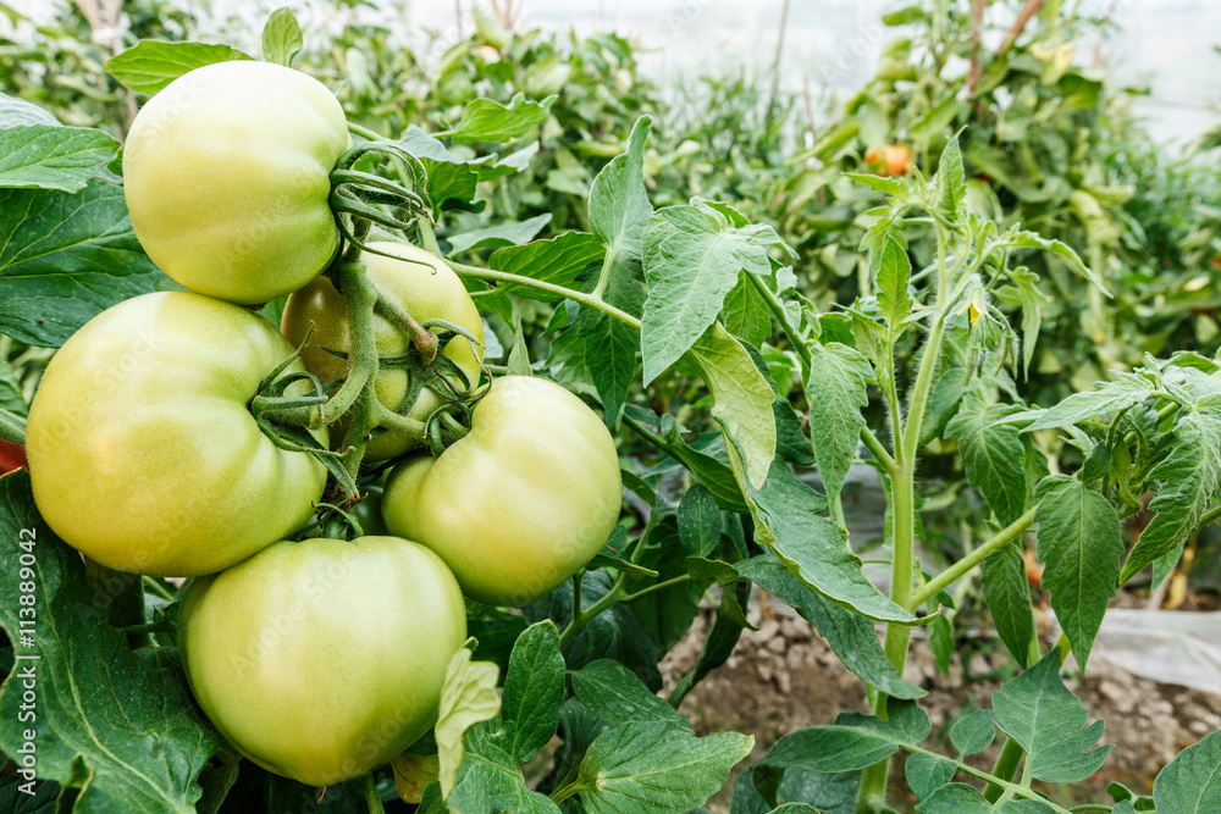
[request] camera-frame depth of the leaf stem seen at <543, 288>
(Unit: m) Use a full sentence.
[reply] The leaf stem seen at <543, 288> appears at a camera distance of 0.334 m.
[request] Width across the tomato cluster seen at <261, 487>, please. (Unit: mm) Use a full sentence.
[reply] In reality, the tomato cluster seen at <261, 487> is 142 mm wide.
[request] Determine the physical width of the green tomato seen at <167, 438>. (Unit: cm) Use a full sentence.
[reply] To fit around the green tomato seen at <167, 438>, the fingers should spread 7.7 cm.
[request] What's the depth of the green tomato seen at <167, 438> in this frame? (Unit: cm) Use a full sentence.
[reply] In this image, the depth of the green tomato seen at <167, 438> is roughly 24.4 cm.
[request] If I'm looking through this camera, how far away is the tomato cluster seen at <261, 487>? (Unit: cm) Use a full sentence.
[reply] Seen from the camera, the tomato cluster seen at <261, 487> lies at a depth of 25.8 cm.
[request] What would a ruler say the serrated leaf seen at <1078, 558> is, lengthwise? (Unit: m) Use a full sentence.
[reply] The maximum extent of the serrated leaf seen at <1078, 558> is roughly 0.066 m.
